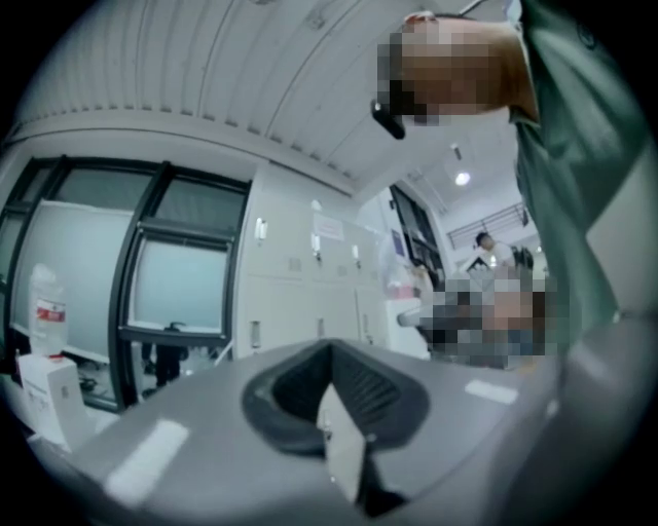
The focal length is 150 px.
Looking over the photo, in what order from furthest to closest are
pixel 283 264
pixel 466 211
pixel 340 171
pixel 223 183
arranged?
pixel 466 211 > pixel 340 171 > pixel 223 183 > pixel 283 264

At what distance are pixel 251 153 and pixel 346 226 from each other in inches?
47.11

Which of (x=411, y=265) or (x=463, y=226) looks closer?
(x=411, y=265)

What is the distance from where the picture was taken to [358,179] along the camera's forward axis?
72.75 inches

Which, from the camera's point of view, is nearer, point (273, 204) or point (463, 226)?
point (273, 204)

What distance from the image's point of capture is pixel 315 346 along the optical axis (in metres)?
0.095

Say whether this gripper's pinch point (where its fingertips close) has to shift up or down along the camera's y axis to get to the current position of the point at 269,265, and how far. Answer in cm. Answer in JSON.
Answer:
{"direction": "up", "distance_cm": 4.6}

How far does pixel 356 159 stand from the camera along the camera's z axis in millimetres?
1611

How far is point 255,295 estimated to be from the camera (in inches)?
22.21

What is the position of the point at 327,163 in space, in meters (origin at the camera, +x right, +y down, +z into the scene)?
(-0.025, -1.194, 1.650)

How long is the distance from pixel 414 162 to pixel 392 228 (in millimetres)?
1170

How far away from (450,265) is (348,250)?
19.332 feet

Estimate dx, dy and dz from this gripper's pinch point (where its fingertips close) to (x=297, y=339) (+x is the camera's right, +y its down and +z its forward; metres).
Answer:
(-0.142, 0.266, 0.493)

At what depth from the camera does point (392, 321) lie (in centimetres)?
97.4

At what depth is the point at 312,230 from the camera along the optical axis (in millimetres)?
824

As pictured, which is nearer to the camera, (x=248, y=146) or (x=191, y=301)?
(x=191, y=301)

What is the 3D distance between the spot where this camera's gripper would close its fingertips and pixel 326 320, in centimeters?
64.1

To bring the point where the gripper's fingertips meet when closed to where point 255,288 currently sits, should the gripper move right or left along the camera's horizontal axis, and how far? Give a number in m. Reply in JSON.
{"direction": "left", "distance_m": 0.301}

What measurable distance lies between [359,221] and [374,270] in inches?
41.25

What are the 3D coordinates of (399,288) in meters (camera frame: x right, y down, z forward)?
(0.613, 0.215, 1.278)

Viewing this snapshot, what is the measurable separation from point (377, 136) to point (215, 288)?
2105 mm

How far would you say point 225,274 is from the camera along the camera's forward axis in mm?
1089

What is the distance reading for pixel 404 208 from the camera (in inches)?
174.69

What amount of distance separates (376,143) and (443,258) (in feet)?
17.108

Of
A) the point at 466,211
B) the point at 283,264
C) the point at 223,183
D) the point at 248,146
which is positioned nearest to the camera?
the point at 283,264

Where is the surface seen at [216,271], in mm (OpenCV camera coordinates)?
(-928, 66, 1102)

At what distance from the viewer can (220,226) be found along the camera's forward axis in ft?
4.208
